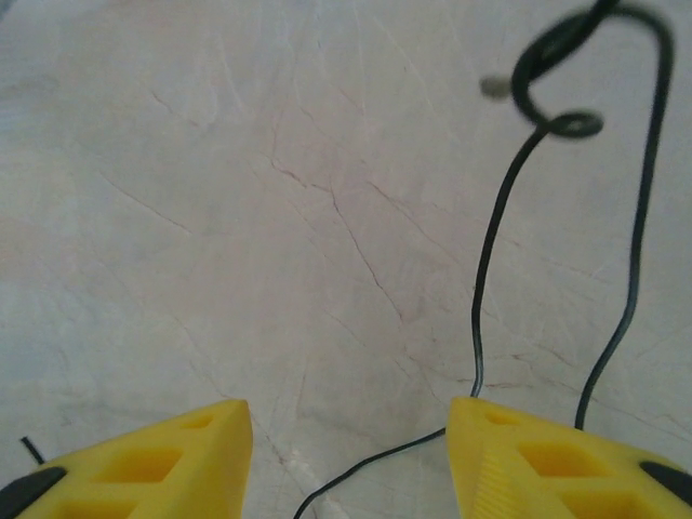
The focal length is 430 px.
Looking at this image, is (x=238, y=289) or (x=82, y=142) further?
(x=82, y=142)

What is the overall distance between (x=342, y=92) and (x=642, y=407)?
0.156 m

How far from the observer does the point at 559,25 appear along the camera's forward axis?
15.1 centimetres

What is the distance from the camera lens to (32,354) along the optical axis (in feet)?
0.738

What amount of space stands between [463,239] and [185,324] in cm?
12.3

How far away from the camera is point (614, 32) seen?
5.62 inches

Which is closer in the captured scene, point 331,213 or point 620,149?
point 620,149

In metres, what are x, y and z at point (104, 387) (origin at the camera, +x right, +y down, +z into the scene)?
(-0.111, 0.059, 0.197)

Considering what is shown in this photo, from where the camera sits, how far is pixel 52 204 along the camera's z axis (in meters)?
0.253

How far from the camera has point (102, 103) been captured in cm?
25.9

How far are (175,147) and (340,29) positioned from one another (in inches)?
3.98

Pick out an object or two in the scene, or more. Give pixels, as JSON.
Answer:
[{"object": "loose black cables", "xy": [489, 248]}]

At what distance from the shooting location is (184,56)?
23.7cm

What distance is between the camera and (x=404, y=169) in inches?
6.38

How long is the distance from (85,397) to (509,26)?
0.802 feet

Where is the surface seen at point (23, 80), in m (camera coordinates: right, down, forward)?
(-0.233, -0.132, 0.309)

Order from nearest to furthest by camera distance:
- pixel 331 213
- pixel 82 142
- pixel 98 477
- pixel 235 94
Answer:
pixel 98 477
pixel 331 213
pixel 235 94
pixel 82 142

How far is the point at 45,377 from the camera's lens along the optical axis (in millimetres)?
216
